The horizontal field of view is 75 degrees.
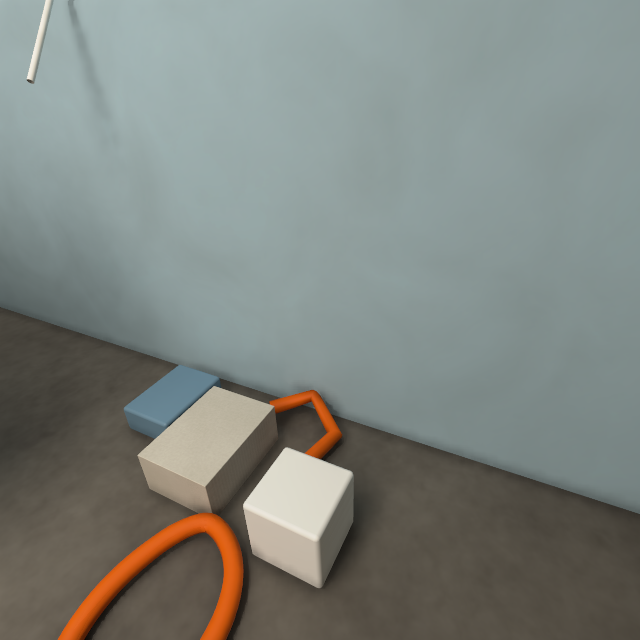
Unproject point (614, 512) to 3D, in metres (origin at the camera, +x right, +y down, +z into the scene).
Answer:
(0.712, 0.466, 1.010)

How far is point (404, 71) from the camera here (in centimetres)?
79.3

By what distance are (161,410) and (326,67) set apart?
1.007 m

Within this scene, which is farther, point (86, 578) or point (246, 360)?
point (246, 360)

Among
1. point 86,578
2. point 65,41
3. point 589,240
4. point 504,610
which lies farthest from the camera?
point 65,41

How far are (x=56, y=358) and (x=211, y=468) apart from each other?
3.458 ft

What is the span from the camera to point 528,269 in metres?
0.858

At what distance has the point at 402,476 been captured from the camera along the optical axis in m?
1.122

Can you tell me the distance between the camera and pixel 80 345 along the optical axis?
5.734 feet

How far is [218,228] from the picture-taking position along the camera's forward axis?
1188 mm

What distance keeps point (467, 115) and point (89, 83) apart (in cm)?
102.4

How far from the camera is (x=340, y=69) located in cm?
84.3

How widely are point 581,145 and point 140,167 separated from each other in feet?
3.612

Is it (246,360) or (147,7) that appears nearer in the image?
(147,7)

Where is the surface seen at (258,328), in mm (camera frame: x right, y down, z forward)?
(-192, 27, 1305)

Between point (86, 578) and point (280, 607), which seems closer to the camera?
point (280, 607)

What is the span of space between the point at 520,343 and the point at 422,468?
0.442 meters

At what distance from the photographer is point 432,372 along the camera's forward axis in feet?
3.558

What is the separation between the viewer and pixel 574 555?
36.41 inches

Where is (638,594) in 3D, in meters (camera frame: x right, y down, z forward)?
(0.650, 0.560, 0.852)

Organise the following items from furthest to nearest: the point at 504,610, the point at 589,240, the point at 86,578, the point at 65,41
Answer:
the point at 65,41 → the point at 86,578 → the point at 504,610 → the point at 589,240

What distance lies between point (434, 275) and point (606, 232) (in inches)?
13.01

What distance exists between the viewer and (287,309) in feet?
3.977
